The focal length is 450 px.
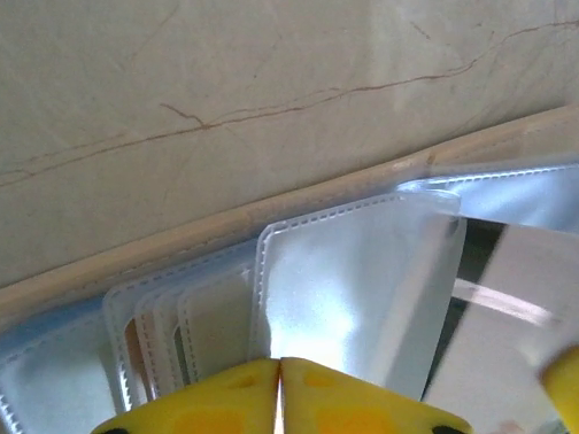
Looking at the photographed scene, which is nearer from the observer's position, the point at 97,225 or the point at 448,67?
the point at 97,225

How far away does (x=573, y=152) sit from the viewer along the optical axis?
13.8 centimetres

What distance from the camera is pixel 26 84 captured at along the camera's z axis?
54 mm

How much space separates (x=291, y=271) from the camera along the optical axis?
89 millimetres

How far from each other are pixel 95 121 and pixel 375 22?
4.9 centimetres

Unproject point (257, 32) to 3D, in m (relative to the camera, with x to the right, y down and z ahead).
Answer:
(-0.005, -0.027, 0.066)

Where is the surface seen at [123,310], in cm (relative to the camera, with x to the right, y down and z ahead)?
(-2.8, 1.6, 7.4)

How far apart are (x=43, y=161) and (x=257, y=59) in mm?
34

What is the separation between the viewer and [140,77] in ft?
0.199

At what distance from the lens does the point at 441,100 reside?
0.096 metres

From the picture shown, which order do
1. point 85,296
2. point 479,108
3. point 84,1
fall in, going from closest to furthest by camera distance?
point 84,1, point 85,296, point 479,108

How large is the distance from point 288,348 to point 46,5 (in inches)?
3.04

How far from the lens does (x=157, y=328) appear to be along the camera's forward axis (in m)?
0.078

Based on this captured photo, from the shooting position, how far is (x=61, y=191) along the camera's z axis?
62 mm

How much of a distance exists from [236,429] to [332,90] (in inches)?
2.26

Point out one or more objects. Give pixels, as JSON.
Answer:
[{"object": "thin white plastic card", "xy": [555, 299]}]

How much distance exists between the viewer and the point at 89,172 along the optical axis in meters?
0.063

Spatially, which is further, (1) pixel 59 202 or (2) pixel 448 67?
(2) pixel 448 67
